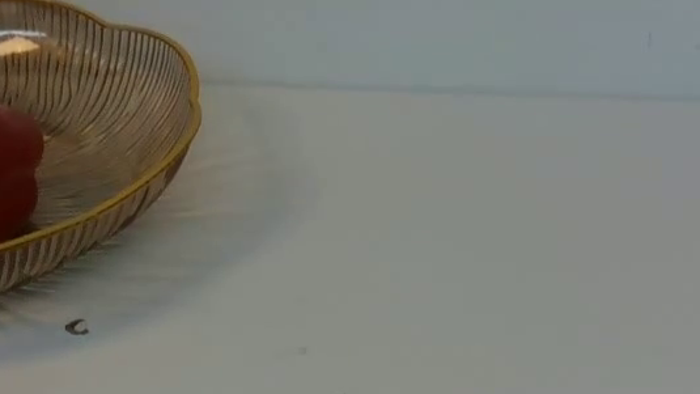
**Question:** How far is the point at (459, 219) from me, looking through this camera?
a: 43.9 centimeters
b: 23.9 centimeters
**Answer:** a: 43.9 centimeters

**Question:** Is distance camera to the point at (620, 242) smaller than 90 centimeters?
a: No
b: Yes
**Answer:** b: Yes

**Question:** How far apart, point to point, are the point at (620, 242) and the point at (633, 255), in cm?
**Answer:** 0.9 centimeters

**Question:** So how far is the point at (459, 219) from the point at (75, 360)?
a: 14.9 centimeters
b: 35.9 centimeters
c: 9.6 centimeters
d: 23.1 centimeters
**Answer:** a: 14.9 centimeters

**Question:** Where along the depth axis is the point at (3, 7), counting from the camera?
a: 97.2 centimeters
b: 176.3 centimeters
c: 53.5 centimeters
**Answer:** c: 53.5 centimeters

